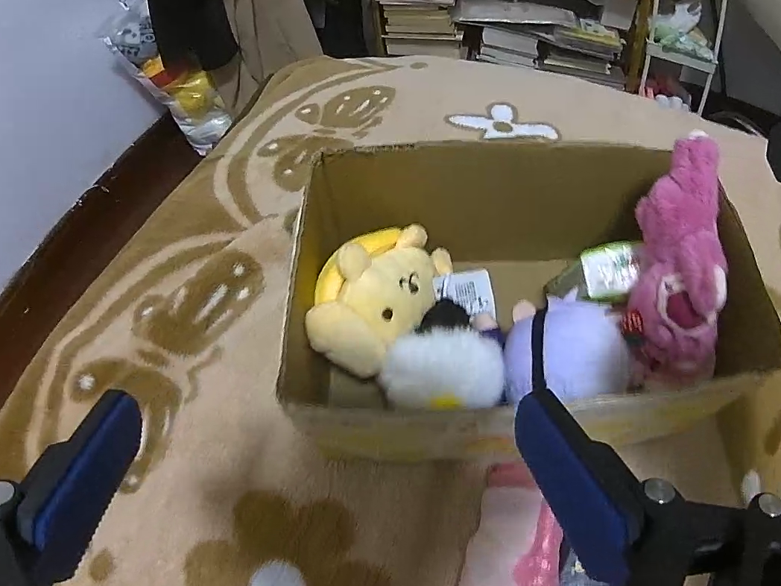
**Question:** If objects are stored in an array ordered by image column, with index 0 at the left, which gets the last index: the yellow dog plush at <382, 299> or the pink plush at <677, 299>?
**Answer:** the pink plush

**Question:** If you removed whichever of the pink plush at <677, 299> or the yellow dog plush at <382, 299> is further left in the image, which would remain?
**Answer:** the pink plush

**Question:** Which way should the cardboard box at <515, 209> slide to get closer to the centre of the photo, left or right?
**Answer:** left

